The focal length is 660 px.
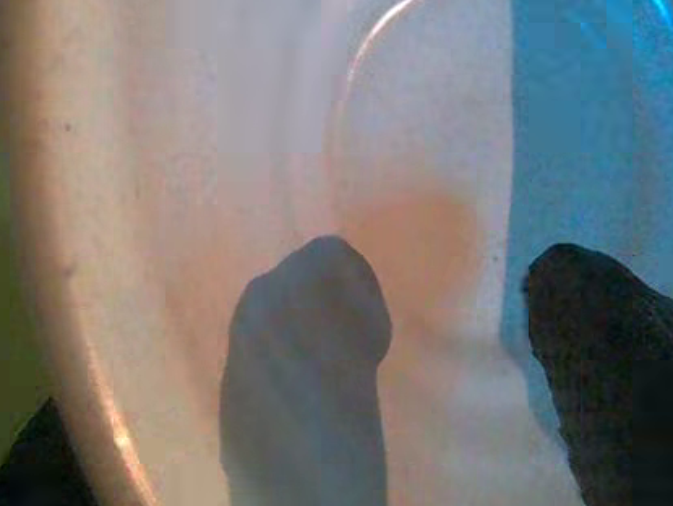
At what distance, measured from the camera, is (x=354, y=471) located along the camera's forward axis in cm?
9.0

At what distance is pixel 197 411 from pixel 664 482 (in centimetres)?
4.8

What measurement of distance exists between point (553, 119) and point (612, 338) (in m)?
0.06

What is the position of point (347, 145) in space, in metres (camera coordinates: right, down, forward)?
(0.002, -0.018, 0.110)

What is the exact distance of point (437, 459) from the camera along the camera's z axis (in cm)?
10.4

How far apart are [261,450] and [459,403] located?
49mm

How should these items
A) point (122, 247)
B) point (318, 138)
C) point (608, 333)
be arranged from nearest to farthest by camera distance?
point (122, 247)
point (608, 333)
point (318, 138)

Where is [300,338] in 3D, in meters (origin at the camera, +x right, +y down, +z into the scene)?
(-0.005, 0.012, 0.093)

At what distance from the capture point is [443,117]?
11.7cm

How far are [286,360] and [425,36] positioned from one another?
64mm

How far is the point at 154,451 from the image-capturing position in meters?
0.06

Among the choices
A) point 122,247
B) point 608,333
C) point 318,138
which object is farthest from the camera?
point 318,138

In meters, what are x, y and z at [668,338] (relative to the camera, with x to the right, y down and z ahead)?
(0.037, 0.009, 0.074)

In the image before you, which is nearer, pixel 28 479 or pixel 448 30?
pixel 28 479

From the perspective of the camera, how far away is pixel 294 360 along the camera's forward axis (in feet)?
0.29

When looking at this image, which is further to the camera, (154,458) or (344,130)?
(344,130)

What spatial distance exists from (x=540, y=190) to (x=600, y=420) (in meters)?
0.06

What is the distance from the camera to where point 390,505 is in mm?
93

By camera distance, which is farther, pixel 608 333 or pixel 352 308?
pixel 352 308

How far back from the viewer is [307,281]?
0.327ft

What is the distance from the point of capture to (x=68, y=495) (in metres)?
0.06

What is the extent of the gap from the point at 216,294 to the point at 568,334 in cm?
4.7

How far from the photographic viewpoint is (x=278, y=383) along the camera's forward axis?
0.08 metres
